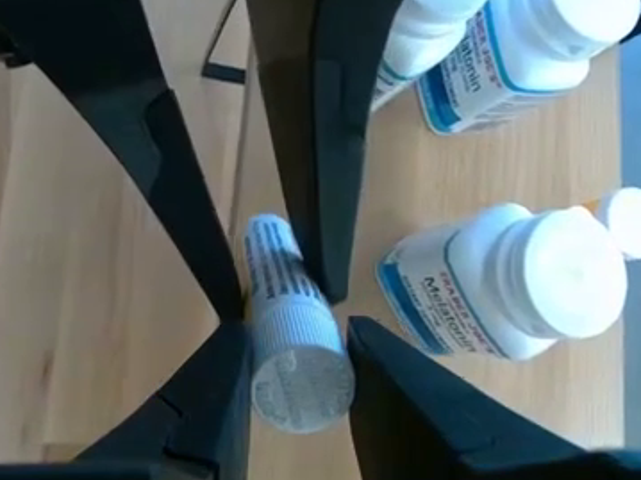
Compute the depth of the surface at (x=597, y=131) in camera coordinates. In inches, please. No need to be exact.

12 inches

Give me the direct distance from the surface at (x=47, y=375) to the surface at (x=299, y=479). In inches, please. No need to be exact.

7 inches

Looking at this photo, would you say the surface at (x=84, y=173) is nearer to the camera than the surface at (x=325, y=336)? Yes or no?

no

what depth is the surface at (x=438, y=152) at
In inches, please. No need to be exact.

11 inches

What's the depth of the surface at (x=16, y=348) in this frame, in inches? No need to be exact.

13 inches

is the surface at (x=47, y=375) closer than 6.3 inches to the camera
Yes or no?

no

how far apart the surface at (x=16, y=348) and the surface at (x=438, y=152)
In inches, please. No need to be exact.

10 inches

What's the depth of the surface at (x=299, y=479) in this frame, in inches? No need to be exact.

9 inches

